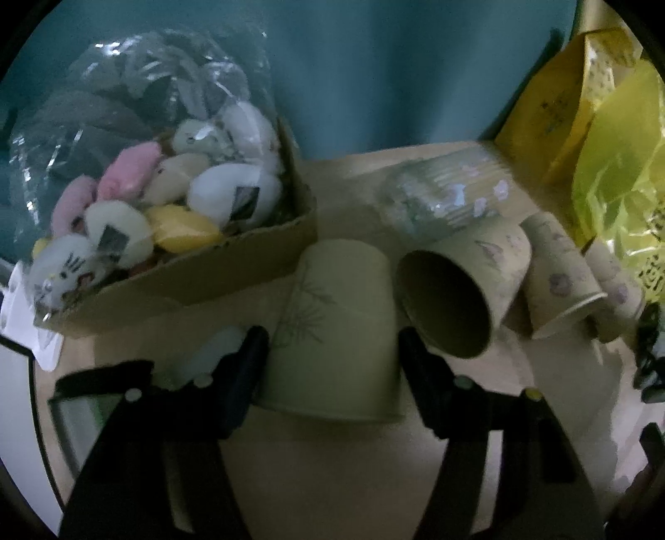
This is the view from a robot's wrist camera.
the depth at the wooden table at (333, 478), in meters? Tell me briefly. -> About 0.120 meters.
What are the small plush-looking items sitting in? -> An open cardboard box
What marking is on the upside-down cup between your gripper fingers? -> A faint plant-like line drawing
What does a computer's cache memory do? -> It keeps frequently used data close to the processor so it can be reached faster.
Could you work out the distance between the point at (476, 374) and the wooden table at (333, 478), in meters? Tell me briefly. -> About 0.119 meters apart.
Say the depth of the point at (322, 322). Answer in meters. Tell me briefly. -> It's roughly 0.103 meters from the lens.
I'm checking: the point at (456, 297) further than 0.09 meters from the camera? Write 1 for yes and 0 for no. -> 1
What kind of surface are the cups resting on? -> A light wood-coloured tabletop
